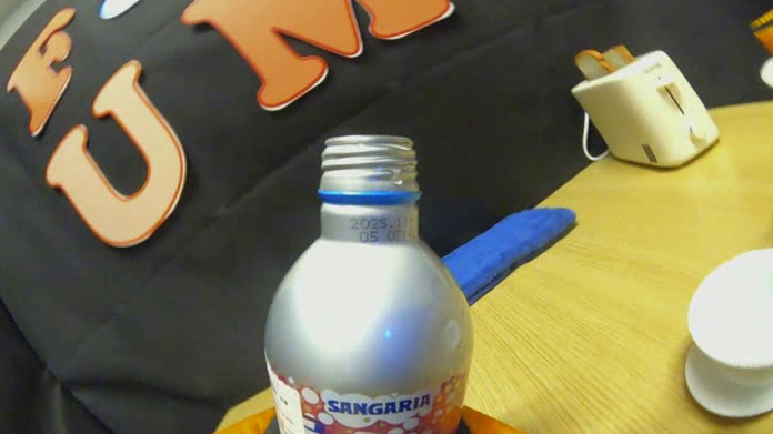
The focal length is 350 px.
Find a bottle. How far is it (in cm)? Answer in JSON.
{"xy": [368, 344], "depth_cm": 8.5}
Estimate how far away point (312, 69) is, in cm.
41.9
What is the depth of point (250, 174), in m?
0.468
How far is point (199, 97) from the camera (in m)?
0.426
